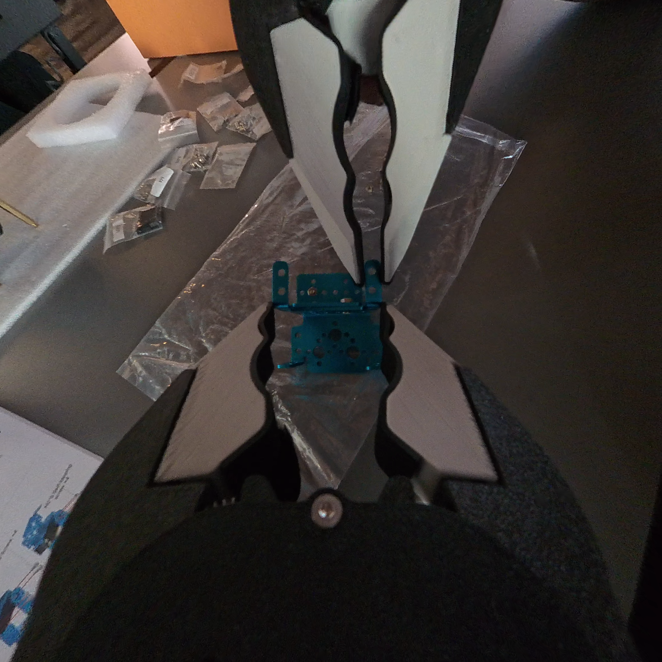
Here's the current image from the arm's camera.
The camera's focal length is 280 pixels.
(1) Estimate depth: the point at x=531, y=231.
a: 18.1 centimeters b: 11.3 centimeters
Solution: a
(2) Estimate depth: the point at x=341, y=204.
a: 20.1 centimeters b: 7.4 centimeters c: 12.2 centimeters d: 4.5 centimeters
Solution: c
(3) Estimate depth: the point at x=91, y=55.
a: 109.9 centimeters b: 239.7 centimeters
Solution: b
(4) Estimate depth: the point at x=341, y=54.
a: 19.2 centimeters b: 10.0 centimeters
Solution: b
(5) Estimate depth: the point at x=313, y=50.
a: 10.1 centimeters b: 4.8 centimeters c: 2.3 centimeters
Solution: a
